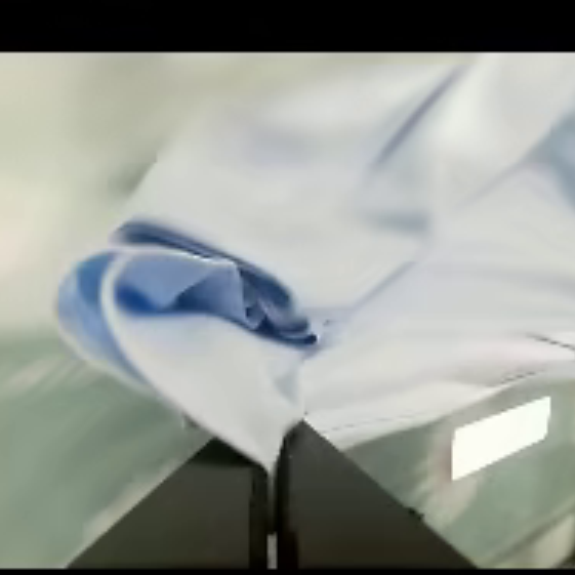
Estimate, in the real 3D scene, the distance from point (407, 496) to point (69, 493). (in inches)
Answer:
12.2 inches.
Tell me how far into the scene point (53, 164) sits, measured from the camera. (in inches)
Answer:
12.3 inches.
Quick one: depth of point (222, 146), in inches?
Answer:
14.9 inches.
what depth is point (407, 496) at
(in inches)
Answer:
22.9 inches.
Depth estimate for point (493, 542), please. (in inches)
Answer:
27.7 inches.
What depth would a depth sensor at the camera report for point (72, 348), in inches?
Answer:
13.4 inches.
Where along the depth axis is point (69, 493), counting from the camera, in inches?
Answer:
13.9 inches.
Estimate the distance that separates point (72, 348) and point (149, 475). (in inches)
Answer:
3.5 inches.
